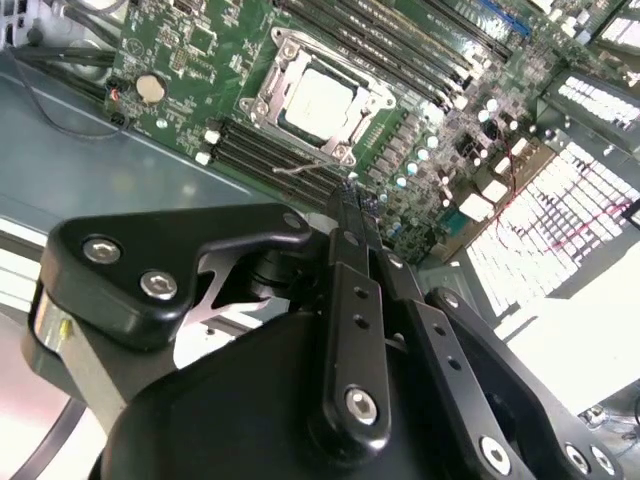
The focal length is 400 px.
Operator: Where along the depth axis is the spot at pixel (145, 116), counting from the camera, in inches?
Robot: I'd estimate 12.2 in.
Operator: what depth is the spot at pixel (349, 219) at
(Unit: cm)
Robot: 13.6 cm.
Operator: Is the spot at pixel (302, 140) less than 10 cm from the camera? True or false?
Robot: False.
